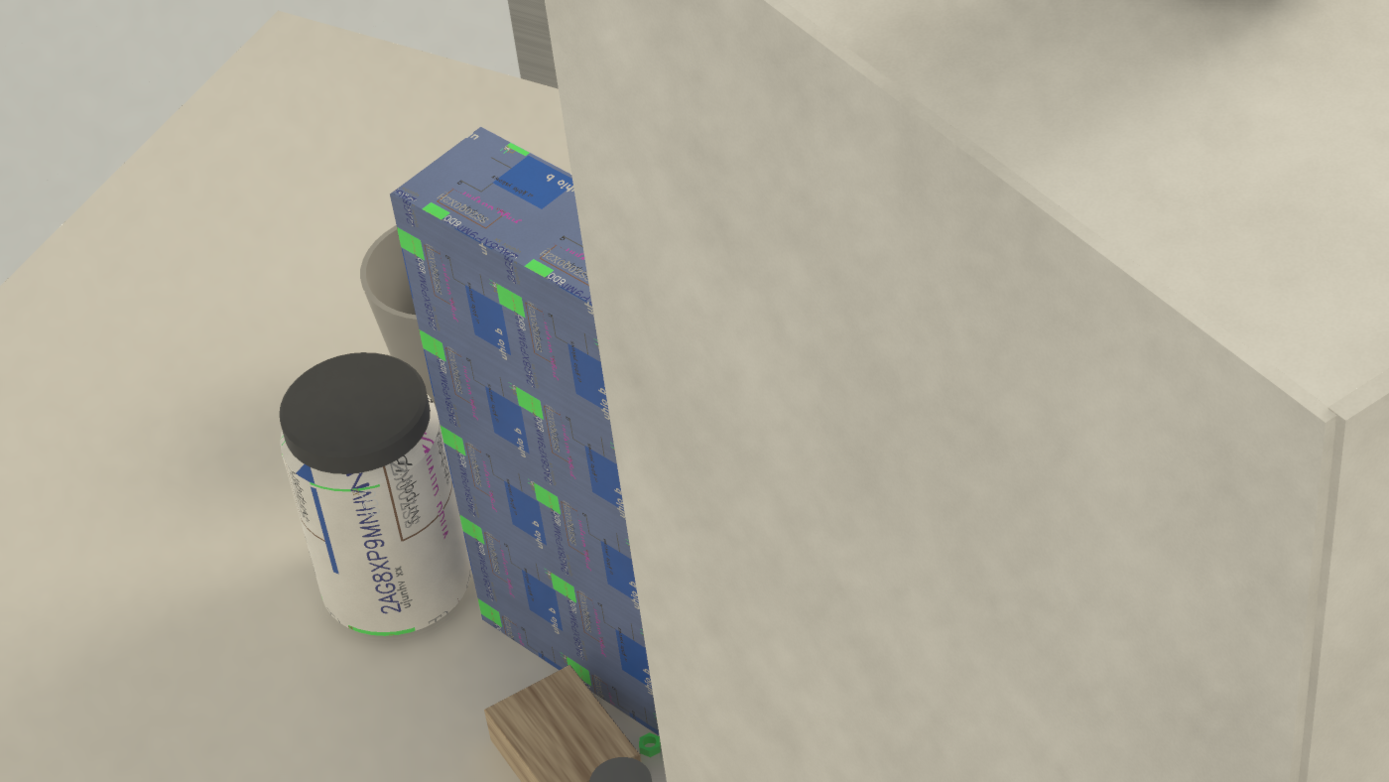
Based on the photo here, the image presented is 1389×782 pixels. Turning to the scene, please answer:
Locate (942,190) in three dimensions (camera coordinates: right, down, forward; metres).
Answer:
(0.064, -0.052, 0.716)

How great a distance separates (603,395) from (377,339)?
39.9cm

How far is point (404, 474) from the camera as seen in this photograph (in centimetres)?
129.4

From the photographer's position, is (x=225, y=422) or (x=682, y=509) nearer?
(x=682, y=509)

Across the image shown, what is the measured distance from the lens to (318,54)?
171.6cm

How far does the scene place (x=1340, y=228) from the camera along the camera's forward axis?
2.178 feet

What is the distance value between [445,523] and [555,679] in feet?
0.31

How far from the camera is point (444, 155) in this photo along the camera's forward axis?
1191 millimetres

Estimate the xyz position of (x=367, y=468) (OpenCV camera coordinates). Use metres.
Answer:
(-0.152, 0.036, 1.285)

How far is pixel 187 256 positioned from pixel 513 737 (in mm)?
438

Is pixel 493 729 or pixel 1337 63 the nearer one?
pixel 1337 63

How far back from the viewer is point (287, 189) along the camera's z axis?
5.331 ft

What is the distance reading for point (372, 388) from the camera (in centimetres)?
130.7

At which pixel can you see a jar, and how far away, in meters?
[374,493], 1.293 meters

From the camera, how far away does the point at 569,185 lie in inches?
46.05

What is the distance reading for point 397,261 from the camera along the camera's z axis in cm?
144.0

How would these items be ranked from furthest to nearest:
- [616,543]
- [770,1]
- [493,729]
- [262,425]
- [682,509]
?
[262,425] → [493,729] → [616,543] → [682,509] → [770,1]

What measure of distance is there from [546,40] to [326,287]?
526mm
